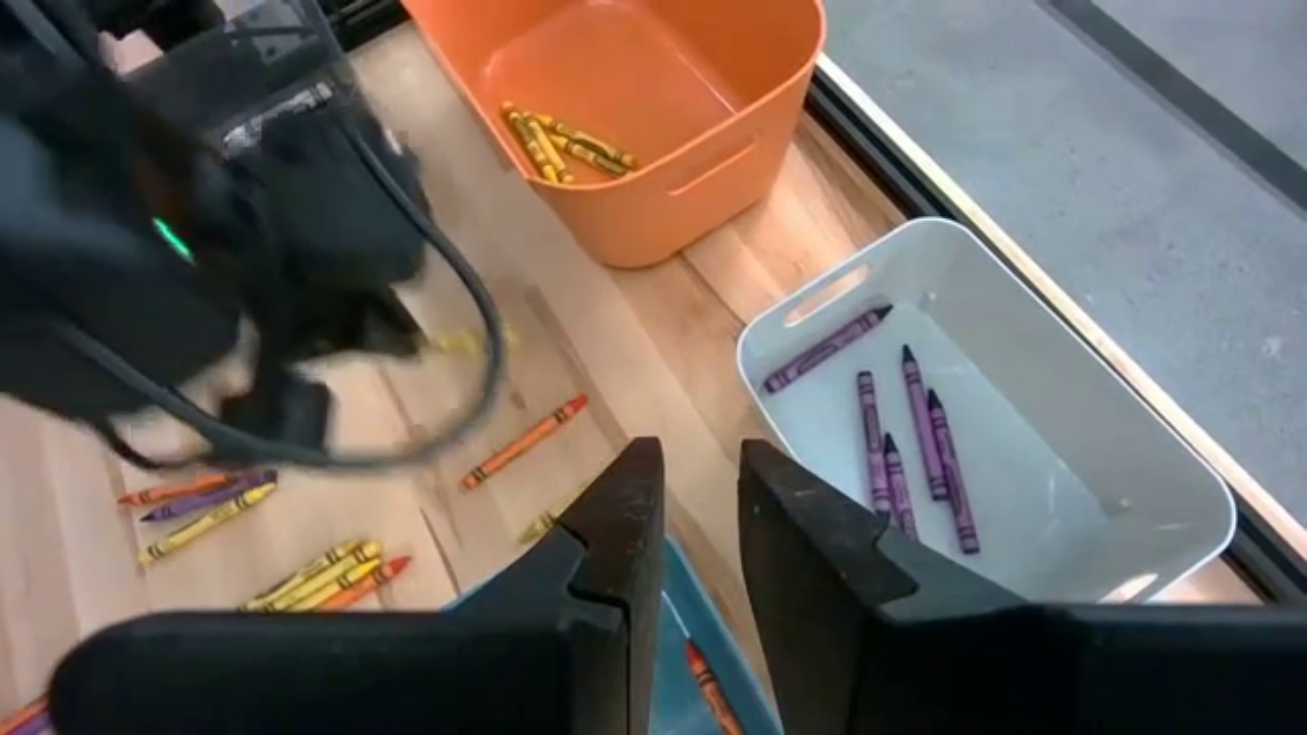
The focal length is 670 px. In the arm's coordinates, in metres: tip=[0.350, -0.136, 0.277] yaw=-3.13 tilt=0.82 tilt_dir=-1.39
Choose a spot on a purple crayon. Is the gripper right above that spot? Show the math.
Purple crayon: at (813, 356)
Where the gripper would land: (763, 617)
Error right in the image ≈ 0.041 m
Error up in the image ≈ 0.144 m
Image right, in the arm's axes = (cos(yaw), sin(yaw)) = (cos(-3.13), sin(-3.13)) = (-1.000, -0.012)
Image up, in the arm's axes = (-sin(yaw), cos(yaw)) = (0.012, -1.000)
Move = error right × image right + error up × image up = 0.041 × (-1.000, -0.012) + 0.144 × (0.012, -1.000) = (-0.039, -0.144) m
New position = tip + move = (0.350, -0.136) + (-0.039, -0.144) = (0.311, -0.280) m
Length of the move = √((-0.039)² + (-0.144)²) = 0.149 m
Lined up (within 0.02 m)? 0.149 ≥ 0.02, so no
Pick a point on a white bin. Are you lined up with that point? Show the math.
White bin: at (1099, 503)
Where the gripper would land: (763, 617)
Error right in the image ≈ 0.180 m
Error up in the image ≈ 0.053 m
Image right, in the arm's axes = (cos(yaw), sin(yaw)) = (cos(-3.13), sin(-3.13)) = (-1.000, -0.012)
Image up, in the arm's axes = (-sin(yaw), cos(yaw)) = (0.012, -1.000)
Move = error right × image right + error up × image up = 0.180 × (-1.000, -0.012) + 0.053 × (0.012, -1.000) = (-0.179, -0.055) m
New position = tip + move = (0.350, -0.136) + (-0.179, -0.055) = (0.171, -0.191) m
Length of the move = √((-0.179)² + (-0.055)²) = 0.187 m
Lined up (within 0.02 m)? 0.187 ≥ 0.02, so no
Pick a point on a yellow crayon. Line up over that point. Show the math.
Yellow crayon: at (252, 497)
Where the gripper would land: (763, 617)
Error right in the image ≈ -0.314 m
Error up in the image ≈ 0.073 m
Image right, in the arm's axes = (cos(yaw), sin(yaw)) = (cos(-3.13), sin(-3.13)) = (-1.000, -0.012)
Image up, in the arm's axes = (-sin(yaw), cos(yaw)) = (0.012, -1.000)
Move = error right × image right + error up × image up = -0.314 × (-1.000, -0.012) + 0.073 × (0.012, -1.000) = (0.315, -0.069) m
New position = tip + move = (0.350, -0.136) + (0.315, -0.069) = (0.665, -0.205) m
Length of the move = √(0.315² + (-0.069)²) = 0.322 m
Already lined up (within 0.02 m)? 0.322 ≥ 0.02, so no
